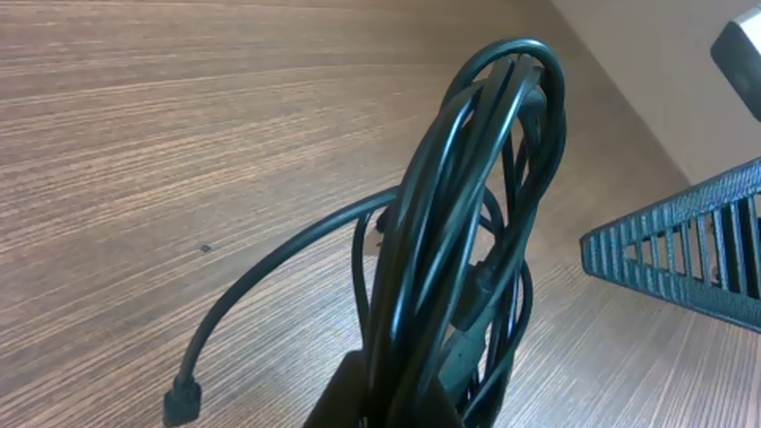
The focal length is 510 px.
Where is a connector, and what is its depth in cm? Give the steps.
Location: (180, 408)
Edge pixels: (181, 383), (181, 424)
Apparent size = 424 - 383 = 41 px
Real size ~ 1.7 cm
Distance = focal length * real size / apparent size = 510 * 1.7 / 41 = 21.1 cm
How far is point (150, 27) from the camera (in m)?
0.334
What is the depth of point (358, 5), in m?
0.500
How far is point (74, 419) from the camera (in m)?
0.208
